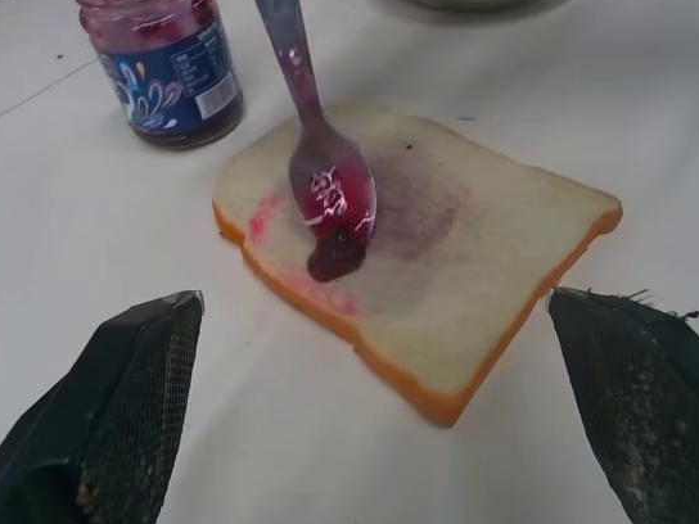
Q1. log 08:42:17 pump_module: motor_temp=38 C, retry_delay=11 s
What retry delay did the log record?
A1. The log recorded a retry delay of 11 s.

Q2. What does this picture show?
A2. It shows a close-up view from a gripper of jam being spread with a utensil on a piece of food on a white surface.

Q3. I'd like to know how much farther the surface at (400, 90) is than the spoon at (303, 107) from where the camera is. [centimetres]
A3. 10.6 centimeters

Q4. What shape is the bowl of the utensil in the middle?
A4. Oval

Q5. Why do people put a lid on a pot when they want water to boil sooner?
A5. A lid traps heat and steam, so the water warms up faster.

Q6. Tell me the distance from the viewpoint to the surface at (610, 469). [centimetres]
A6. 8.3 centimeters

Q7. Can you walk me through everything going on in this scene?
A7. A slice of white bread lies on a white surface, with a spoon spreading dark red jam over it. An open glass jar with a blue label stands at the upper left, and part of a rounded object shows at the top edge. Two dark, textured gripper fingers reach in from the lower left and right.

